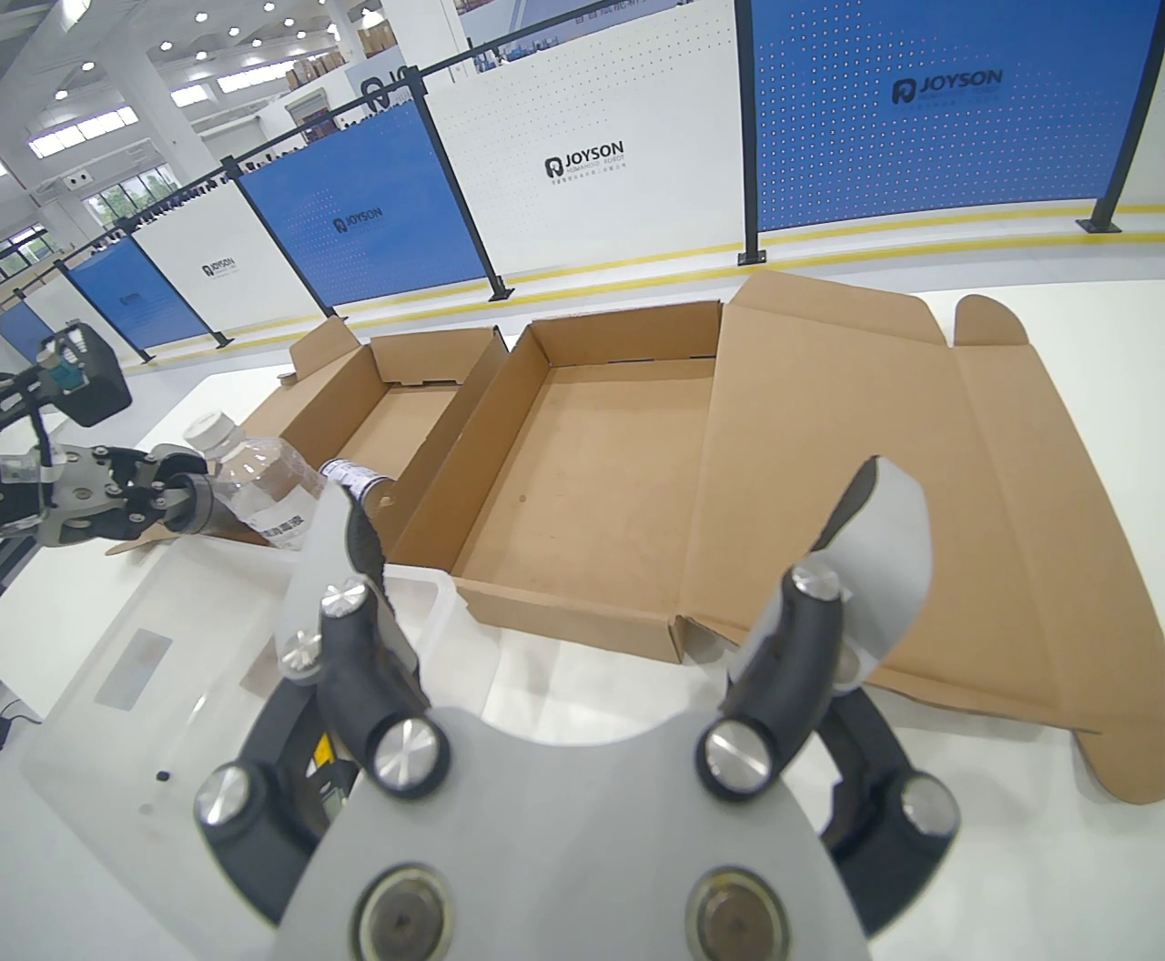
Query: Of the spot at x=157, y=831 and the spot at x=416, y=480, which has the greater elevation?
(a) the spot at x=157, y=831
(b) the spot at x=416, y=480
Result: b
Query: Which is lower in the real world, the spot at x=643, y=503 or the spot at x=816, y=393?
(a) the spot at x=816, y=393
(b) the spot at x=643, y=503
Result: b
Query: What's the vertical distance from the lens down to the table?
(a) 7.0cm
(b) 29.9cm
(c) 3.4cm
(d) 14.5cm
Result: b
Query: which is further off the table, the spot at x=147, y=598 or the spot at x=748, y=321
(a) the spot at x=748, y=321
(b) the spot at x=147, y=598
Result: b
